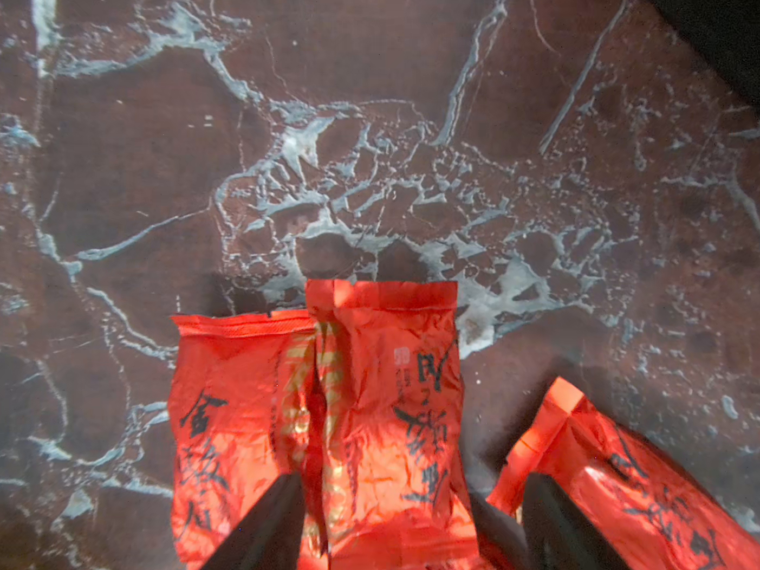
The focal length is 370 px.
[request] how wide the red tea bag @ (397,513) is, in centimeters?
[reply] approximately 5 cm
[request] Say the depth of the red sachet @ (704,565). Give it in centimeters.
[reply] approximately 13 cm
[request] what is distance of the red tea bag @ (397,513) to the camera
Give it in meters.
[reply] approximately 0.13 m
